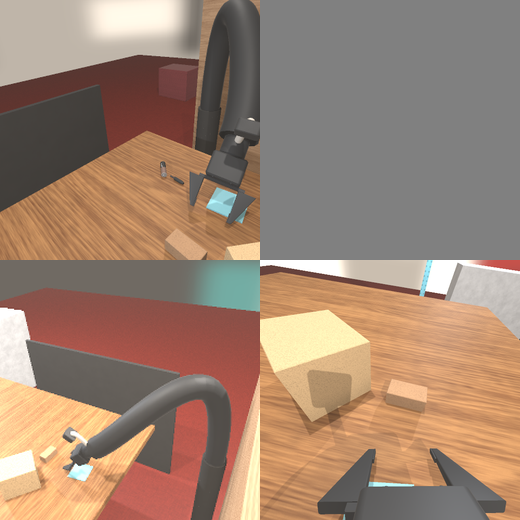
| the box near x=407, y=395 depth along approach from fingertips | 56 mm |
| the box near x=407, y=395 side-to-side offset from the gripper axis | right by 11 mm |
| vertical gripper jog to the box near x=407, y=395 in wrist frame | up by 54 mm |
